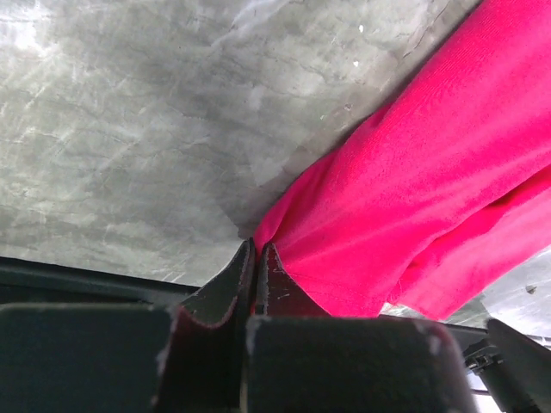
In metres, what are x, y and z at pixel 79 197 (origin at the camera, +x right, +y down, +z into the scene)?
(-0.069, -0.004, 0.119)

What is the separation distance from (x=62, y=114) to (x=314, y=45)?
0.08 metres

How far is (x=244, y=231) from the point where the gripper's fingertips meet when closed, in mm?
12

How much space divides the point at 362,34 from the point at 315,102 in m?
0.03

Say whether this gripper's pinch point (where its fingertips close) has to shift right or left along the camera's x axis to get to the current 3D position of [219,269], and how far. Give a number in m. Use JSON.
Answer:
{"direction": "left", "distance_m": 0.022}

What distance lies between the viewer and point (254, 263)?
0.386 ft

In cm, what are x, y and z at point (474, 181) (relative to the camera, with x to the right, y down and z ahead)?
(9.1, -1.2, 15.1)

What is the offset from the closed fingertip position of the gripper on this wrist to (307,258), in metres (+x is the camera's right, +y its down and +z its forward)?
(0.022, 0.006, 0.010)

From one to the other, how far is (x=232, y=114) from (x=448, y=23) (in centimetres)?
7.5

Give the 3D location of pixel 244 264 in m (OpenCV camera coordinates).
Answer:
(-0.010, 0.019, 0.113)

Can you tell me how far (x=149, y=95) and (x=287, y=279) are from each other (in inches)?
2.68

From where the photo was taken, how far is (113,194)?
12.2 cm

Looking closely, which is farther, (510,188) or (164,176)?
(510,188)

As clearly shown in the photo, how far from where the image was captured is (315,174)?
0.14 metres

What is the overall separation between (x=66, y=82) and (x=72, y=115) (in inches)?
0.40

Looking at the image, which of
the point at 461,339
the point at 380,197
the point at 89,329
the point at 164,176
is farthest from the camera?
the point at 461,339

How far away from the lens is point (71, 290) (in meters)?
0.15

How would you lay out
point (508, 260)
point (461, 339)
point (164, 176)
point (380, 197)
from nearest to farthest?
point (164, 176) < point (380, 197) < point (508, 260) < point (461, 339)

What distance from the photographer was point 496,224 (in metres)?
0.18

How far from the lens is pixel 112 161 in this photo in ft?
0.37

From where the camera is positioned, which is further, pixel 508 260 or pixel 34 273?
pixel 508 260

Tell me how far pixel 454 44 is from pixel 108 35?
104 mm

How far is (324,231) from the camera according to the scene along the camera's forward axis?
5.91 inches

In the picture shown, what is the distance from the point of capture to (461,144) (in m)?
0.13

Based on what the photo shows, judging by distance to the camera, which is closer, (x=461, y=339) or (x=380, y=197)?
(x=380, y=197)

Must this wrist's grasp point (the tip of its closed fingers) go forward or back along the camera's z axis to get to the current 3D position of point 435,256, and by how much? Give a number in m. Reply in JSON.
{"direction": "forward", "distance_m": 0.043}

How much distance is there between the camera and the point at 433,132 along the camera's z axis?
0.13 m
